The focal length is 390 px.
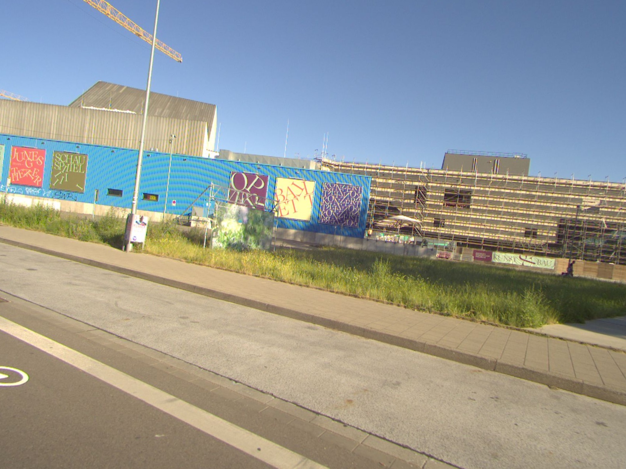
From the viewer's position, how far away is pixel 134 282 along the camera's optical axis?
8819mm

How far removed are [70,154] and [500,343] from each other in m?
52.1

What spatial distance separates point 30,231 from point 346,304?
1570 centimetres

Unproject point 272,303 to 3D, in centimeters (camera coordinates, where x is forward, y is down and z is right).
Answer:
(743, 129, -79)

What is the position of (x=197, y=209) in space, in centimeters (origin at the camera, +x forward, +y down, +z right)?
(4285, -265, -1266)

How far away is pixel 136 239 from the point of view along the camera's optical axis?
13150mm

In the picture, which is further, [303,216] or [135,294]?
[303,216]

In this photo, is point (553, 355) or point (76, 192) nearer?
point (553, 355)

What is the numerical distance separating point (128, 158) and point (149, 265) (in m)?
39.8

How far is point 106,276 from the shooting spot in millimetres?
9211

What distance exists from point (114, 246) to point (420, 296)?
1106 centimetres

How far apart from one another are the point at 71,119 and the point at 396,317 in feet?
251

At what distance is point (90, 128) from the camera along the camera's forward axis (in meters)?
67.2

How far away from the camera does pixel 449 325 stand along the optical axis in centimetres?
719

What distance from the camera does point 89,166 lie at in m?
46.0

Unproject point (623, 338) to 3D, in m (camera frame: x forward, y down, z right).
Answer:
(7.74, 2.04, 6.36)

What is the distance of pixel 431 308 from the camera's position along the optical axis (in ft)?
27.4

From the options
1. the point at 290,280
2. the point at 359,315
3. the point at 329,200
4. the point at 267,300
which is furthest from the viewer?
the point at 329,200

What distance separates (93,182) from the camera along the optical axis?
151ft

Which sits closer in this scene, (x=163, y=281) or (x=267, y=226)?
(x=163, y=281)

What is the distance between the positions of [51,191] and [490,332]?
173 feet

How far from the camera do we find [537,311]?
7962 mm

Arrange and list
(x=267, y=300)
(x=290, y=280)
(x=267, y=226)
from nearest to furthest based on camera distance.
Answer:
1. (x=267, y=300)
2. (x=290, y=280)
3. (x=267, y=226)
